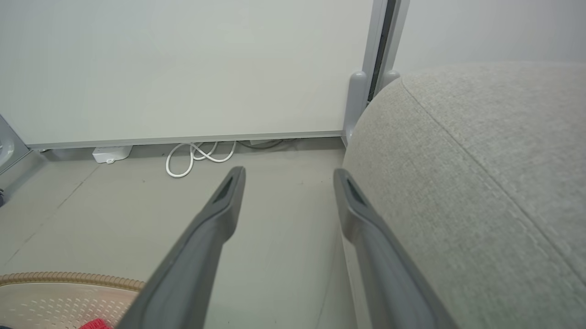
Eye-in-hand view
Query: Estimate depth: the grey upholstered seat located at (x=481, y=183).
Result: 12.0 cm
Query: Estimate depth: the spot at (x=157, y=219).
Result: 50.2 cm
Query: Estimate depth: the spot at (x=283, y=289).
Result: 38.5 cm
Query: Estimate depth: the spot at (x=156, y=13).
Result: 42.5 cm
